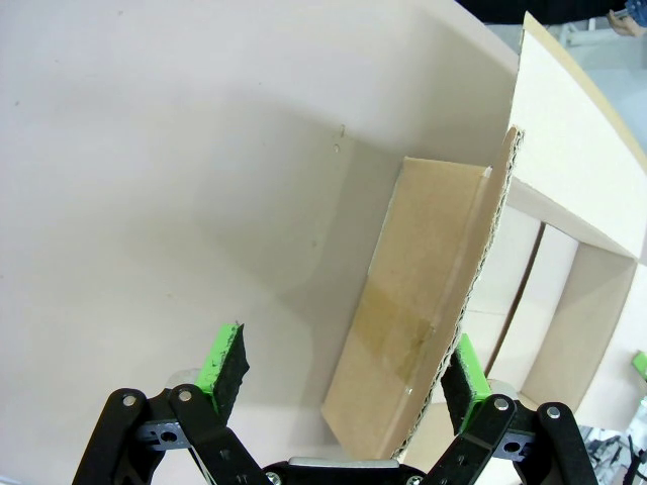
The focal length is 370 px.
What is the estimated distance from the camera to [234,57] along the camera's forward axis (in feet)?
0.762

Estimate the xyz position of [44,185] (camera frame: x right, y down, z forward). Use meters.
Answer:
(-0.196, -0.044, 0.203)

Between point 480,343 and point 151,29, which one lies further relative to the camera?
point 480,343

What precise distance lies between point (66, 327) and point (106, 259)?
0.069m

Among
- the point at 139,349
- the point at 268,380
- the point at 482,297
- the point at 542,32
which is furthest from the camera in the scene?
the point at 482,297

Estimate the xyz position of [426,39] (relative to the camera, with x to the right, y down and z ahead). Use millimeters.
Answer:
(91, -185, 282)

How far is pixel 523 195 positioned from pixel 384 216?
12.0 cm

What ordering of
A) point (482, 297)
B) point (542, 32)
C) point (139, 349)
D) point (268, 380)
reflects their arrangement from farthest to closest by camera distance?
1. point (482, 297)
2. point (268, 380)
3. point (139, 349)
4. point (542, 32)

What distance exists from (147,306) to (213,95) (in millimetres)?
163

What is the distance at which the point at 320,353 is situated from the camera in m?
0.323

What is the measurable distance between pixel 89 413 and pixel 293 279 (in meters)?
0.221

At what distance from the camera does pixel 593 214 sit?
0.271 metres

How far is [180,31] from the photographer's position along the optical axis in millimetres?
213

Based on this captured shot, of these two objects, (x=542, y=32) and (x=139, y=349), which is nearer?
(x=542, y=32)

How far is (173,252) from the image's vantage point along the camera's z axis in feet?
0.827

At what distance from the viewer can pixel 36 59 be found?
0.176 m

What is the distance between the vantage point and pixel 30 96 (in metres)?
0.182

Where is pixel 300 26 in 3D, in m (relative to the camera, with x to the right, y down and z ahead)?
(-0.017, -0.167, 0.243)

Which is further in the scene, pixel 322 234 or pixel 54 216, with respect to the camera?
pixel 322 234

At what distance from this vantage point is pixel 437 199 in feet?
0.850

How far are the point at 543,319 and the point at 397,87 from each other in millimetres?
384

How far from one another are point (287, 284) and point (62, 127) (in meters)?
0.211

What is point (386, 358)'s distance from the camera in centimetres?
27.0
